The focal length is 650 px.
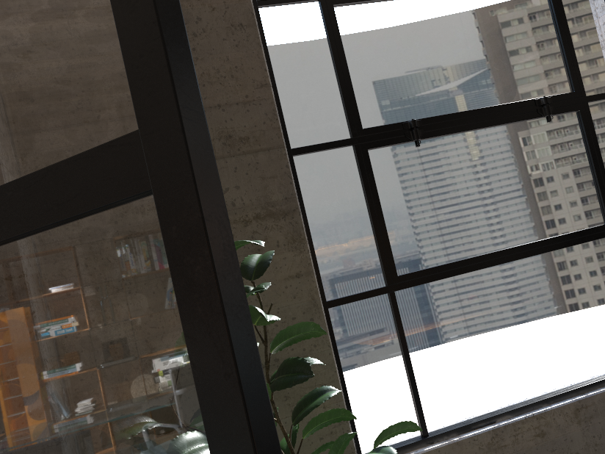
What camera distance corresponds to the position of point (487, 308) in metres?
2.76

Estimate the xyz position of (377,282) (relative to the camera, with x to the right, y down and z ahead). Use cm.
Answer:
(30, 23, 265)

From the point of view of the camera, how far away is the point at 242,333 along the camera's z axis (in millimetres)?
504

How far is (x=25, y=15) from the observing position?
59cm

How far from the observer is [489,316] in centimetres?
275

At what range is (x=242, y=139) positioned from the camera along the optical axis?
250 centimetres

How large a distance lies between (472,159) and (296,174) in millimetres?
800

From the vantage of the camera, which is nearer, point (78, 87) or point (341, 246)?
point (78, 87)

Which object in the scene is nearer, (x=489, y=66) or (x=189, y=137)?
(x=189, y=137)

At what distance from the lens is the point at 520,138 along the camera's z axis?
9.49ft

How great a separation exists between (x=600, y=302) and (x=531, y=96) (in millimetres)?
977

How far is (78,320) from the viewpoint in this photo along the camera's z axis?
0.59 m

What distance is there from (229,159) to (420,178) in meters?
0.82

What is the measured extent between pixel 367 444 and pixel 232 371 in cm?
222

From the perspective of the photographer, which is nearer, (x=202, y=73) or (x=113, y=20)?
(x=113, y=20)

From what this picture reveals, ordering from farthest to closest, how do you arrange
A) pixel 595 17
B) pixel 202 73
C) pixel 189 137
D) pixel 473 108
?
1. pixel 595 17
2. pixel 473 108
3. pixel 202 73
4. pixel 189 137

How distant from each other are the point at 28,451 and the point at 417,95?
241cm

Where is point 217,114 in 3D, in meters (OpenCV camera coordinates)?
(-0.32, -0.43, 2.49)

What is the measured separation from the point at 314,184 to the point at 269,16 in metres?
0.71

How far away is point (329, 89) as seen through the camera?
269 centimetres

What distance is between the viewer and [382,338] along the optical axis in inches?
103

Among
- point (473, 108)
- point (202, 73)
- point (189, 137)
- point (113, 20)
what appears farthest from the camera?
point (473, 108)

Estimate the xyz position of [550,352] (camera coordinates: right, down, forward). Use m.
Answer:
(1.08, 0.55, 2.81)
